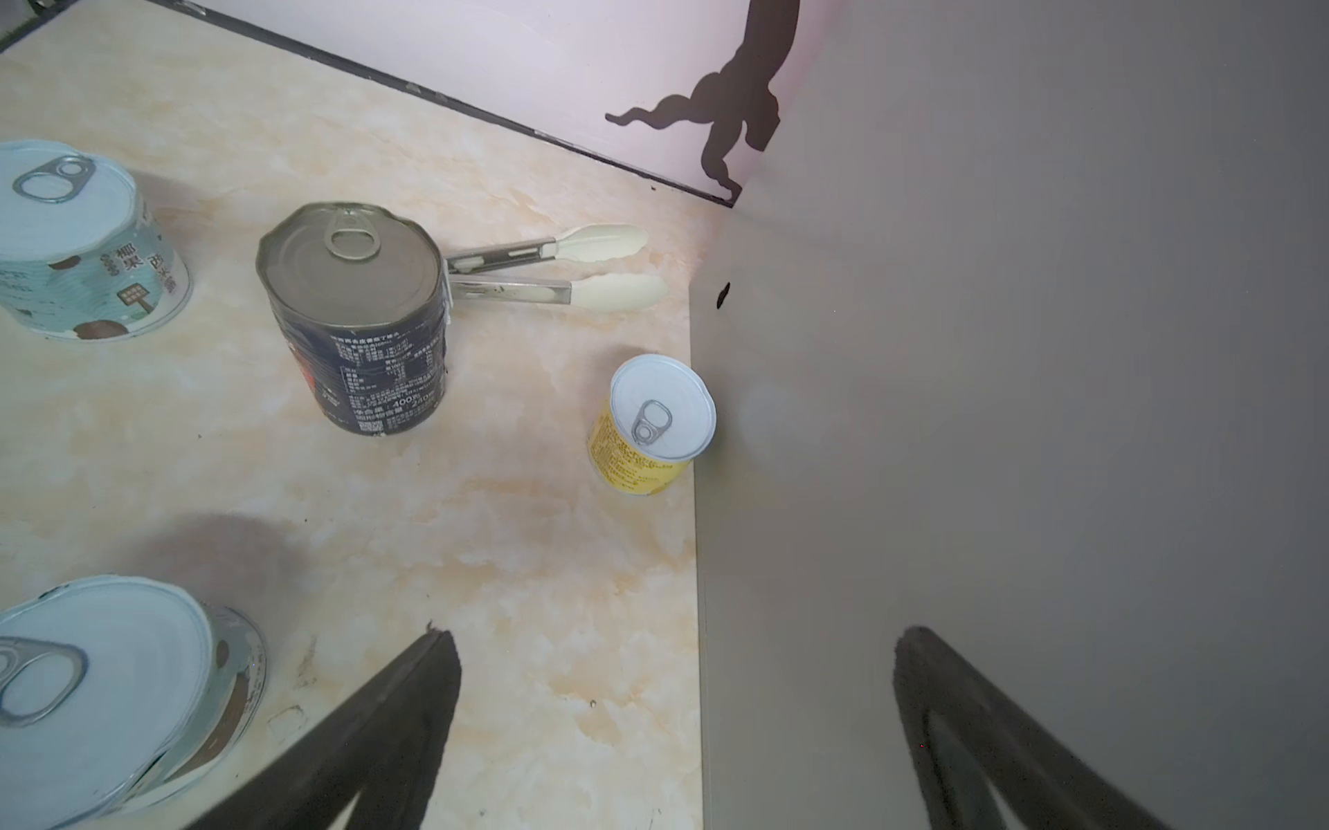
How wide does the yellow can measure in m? For the yellow can, the width is 0.069 m.
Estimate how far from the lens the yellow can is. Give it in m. The camera is separated from the yellow can by 0.294 m.
